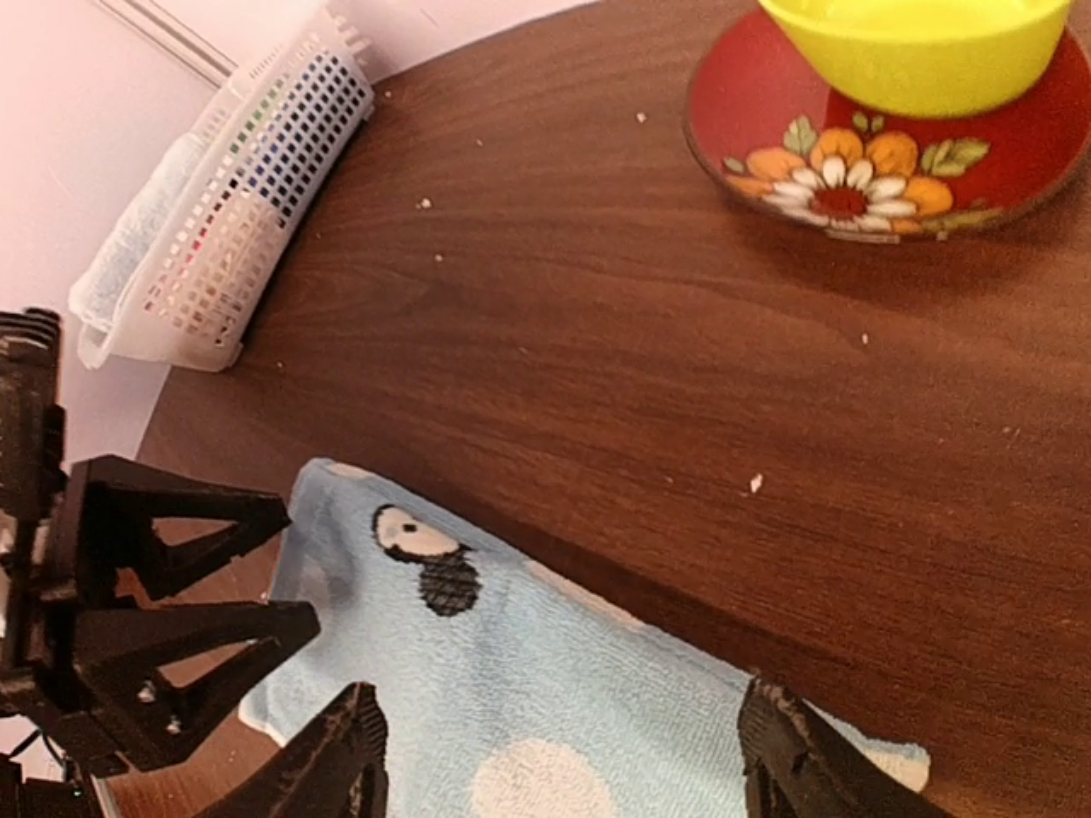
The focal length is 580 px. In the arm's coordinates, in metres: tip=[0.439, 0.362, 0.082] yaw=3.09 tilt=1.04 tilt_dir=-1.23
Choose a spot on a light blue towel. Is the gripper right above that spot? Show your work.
Light blue towel: pixel (536, 702)
Spot straight below the gripper: (679, 705)
Offset right in the picture ≈ -0.039 m
Offset up in the picture ≈ 0.002 m
Picture right, in the arm's axes = (cos(yaw), sin(yaw)) = (cos(3.09), sin(3.09)) = (-0.999, 0.052)
Picture up, in the arm's axes = (-sin(yaw), cos(yaw)) = (-0.052, -0.999)
Move = offset right × picture right + offset up × picture up = -0.039 × (-0.999, 0.052) + 0.002 × (-0.052, -0.999) = (0.039, -0.004) m
New position = tip + move = (0.439, 0.362) + (0.039, -0.004) = (0.478, 0.358) m
Length of the move = √(0.039² + (-0.004)²) = 0.039 m
Lined up (within 0.02 m)? 0.039 ≥ 0.02, so no
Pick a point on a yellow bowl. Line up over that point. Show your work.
Yellow bowl: pixel (911, 58)
Spot straight below the gripper: (679, 705)
Offset right in the picture ≈ 0.109 m
Offset up in the picture ≈ 0.139 m
Picture right, in the arm's axes = (cos(yaw), sin(yaw)) = (cos(3.09), sin(3.09)) = (-0.999, 0.052)
Picture up, in the arm's axes = (-sin(yaw), cos(yaw)) = (-0.052, -0.999)
Move = offset right × picture right + offset up × picture up = 0.109 × (-0.999, 0.052) + 0.139 × (-0.052, -0.999) = (-0.116, -0.133) m
New position = tip + move = (0.439, 0.362) + (-0.116, -0.133) = (0.323, 0.229) m
Length of the move = √((-0.116)² + (-0.133)²) = 0.176 m
Lined up before moving (within 0.02 m)? 0.176 ≥ 0.02, so no
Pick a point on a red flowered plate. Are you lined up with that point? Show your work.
Red flowered plate: pixel (861, 174)
Spot straight below the gripper: (679, 705)
Offset right in the picture ≈ 0.086 m
Offset up in the picture ≈ 0.146 m
Picture right, in the arm's axes = (cos(yaw), sin(yaw)) = (cos(3.09), sin(3.09)) = (-0.999, 0.052)
Picture up, in the arm's axes = (-sin(yaw), cos(yaw)) = (-0.052, -0.999)
Move = offset right × picture right + offset up × picture up = 0.086 × (-0.999, 0.052) + 0.146 × (-0.052, -0.999) = (-0.094, -0.141) m
New position = tip + move = (0.439, 0.362) + (-0.094, -0.141) = (0.345, 0.221) m
Length of the move = √((-0.094)² + (-0.141)²) = 0.169 m
Lined up (within 0.02 m)? 0.169 ≥ 0.02, so no
